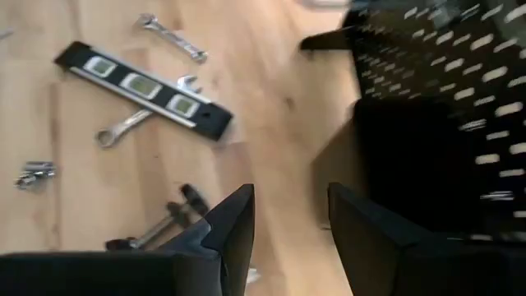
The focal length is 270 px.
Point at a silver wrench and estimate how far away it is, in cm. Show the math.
Position in the image: (149, 21)
Edges: (139, 15), (206, 58)
Apparent size = sqrt((206 - 139)^2 + (58 - 15)^2) = 80 px
True size: about 11.4 cm
Depth = focal length * true size / apparent size = 270 * 11.4 / 80 = 38.5 cm
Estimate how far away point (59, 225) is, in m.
0.28
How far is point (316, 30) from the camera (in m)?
0.40
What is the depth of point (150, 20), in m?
0.37
